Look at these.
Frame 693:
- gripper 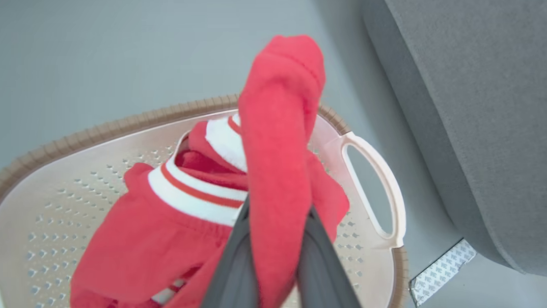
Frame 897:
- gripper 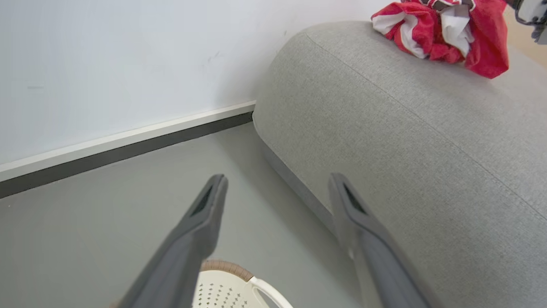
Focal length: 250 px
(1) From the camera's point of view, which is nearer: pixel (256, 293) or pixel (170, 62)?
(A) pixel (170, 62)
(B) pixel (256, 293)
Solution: (B) pixel (256, 293)
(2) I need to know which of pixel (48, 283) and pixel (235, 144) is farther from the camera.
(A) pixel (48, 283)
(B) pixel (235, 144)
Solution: (B) pixel (235, 144)
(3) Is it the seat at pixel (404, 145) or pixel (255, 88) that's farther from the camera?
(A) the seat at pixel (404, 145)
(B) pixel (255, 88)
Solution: (B) pixel (255, 88)
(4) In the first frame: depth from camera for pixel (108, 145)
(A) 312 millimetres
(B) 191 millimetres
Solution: (B) 191 millimetres
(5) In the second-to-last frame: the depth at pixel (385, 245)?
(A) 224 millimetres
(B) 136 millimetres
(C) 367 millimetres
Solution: (A) 224 millimetres
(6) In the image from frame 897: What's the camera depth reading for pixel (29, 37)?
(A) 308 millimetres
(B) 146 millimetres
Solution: (A) 308 millimetres
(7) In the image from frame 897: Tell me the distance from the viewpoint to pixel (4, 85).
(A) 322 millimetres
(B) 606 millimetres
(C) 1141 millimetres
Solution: (A) 322 millimetres
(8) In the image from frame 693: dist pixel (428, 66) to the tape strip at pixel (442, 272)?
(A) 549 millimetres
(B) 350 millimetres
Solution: (B) 350 millimetres
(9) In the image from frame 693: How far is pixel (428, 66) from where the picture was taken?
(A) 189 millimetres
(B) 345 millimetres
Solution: (B) 345 millimetres
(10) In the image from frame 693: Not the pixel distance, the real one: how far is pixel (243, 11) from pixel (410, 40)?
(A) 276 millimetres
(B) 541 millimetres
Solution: (A) 276 millimetres
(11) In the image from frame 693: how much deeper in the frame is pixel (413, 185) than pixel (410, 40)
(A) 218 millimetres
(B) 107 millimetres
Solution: (B) 107 millimetres
